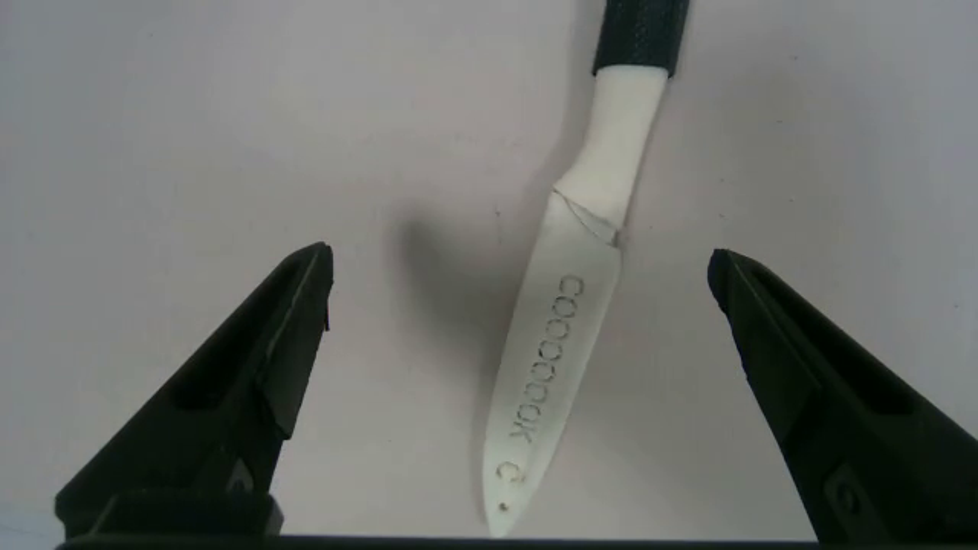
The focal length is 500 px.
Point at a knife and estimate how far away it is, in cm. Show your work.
Pixel: (575, 260)
Endpoints: (533, 251), (618, 276)
Size in pixels = √((618 - 533)² + (276 - 251)²) = 89 px
Actual size ≈ 3.1 cm
Distance = focal length · actual size / size in pixels = 500 · 3.1 / 89 = 17.4 cm
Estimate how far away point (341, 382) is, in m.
0.191
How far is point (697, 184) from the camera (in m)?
0.184
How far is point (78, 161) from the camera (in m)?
0.189
